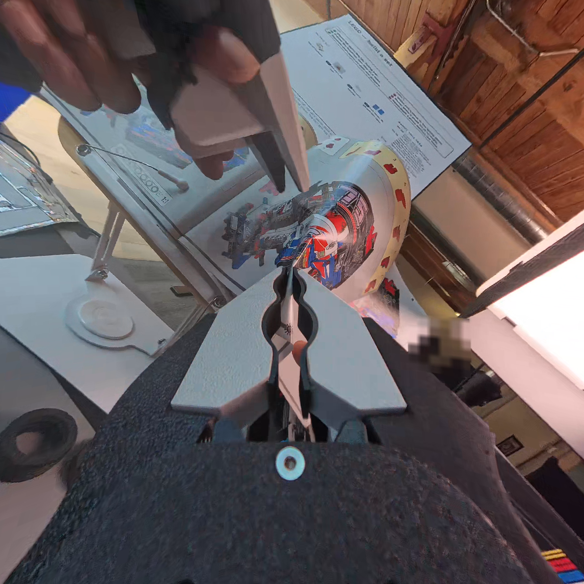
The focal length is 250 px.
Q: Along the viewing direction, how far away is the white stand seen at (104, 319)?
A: 30.6 cm
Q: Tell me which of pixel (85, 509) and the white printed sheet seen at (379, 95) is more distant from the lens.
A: the white printed sheet seen at (379, 95)
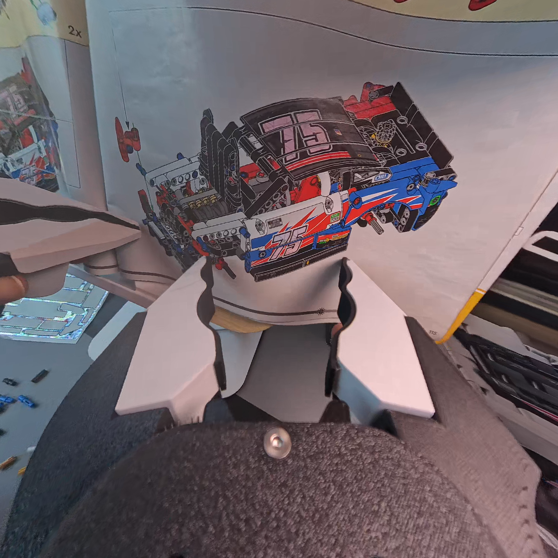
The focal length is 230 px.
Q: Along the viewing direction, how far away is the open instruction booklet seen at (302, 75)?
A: 10.3 cm
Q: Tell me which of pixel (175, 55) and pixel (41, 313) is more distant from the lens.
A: pixel (41, 313)
